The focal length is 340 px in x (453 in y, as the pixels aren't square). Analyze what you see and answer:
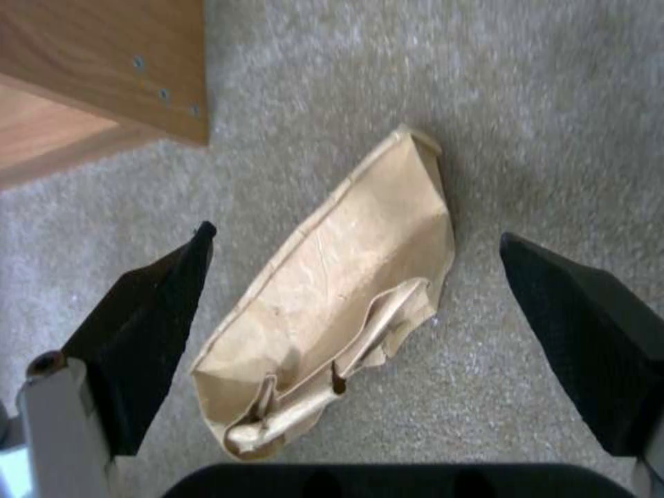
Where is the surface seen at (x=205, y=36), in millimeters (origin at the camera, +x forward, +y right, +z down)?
(266, -102, -128)

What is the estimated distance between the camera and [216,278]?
0.860ft

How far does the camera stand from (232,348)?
22.6cm

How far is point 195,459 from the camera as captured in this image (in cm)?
27.5

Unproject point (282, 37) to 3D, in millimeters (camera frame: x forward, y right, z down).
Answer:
(234, -35, -112)

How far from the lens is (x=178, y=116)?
9.72 inches

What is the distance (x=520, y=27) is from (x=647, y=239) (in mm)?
96

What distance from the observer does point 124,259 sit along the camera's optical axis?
310mm

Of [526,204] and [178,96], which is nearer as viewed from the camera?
[526,204]

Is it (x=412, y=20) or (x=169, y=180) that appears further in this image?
(x=169, y=180)

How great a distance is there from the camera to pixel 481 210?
18.1 cm

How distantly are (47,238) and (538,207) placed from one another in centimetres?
45.8

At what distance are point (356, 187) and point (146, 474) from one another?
27.9 cm

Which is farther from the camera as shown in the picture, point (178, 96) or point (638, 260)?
point (178, 96)

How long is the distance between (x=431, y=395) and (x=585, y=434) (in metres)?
0.075

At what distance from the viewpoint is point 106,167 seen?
31.8cm

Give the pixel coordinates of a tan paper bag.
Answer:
(332, 310)

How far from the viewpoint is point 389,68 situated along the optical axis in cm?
20.2
